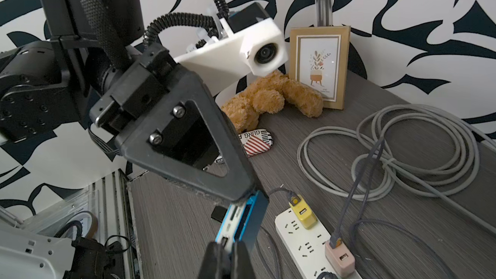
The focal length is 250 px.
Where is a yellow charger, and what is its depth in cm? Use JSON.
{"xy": [303, 212], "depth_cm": 42.6}
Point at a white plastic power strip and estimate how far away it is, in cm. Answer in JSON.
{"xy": [303, 241], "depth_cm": 44.2}
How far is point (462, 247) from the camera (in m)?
0.396
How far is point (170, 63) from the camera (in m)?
0.173
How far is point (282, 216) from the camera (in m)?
0.483
